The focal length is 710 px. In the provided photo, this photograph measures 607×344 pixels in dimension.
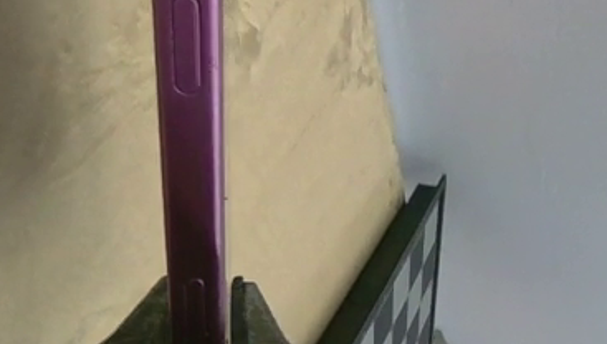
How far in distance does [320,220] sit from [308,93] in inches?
2.96

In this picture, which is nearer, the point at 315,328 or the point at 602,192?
the point at 315,328

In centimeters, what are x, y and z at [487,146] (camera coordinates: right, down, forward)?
(12.5, -1.8, 50.3)

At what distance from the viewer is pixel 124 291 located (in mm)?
219

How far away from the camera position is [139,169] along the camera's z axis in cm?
21.5

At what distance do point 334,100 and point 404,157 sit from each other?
0.610 feet

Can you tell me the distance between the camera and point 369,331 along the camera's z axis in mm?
427

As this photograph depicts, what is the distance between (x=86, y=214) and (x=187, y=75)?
11.8cm

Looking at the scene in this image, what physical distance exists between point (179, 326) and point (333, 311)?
32.1 centimetres

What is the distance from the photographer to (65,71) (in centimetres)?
17.7

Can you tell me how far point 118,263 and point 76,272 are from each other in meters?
0.019

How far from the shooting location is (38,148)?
0.569ft

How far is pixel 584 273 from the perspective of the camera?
599 millimetres

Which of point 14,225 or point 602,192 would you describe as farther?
point 602,192

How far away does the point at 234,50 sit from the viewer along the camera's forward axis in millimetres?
256

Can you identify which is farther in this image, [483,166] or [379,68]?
[483,166]

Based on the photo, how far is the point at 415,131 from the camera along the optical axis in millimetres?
510

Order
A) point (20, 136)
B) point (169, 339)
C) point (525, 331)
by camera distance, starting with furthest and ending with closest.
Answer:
1. point (525, 331)
2. point (20, 136)
3. point (169, 339)

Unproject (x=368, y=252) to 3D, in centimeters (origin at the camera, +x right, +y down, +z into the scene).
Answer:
(4.1, 5.2, 46.5)

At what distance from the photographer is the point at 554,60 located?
0.413 metres

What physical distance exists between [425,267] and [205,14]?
480 millimetres

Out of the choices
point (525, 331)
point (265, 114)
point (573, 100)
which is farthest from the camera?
point (525, 331)

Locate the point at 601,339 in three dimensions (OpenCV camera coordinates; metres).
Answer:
(0.278, 0.158, 0.689)
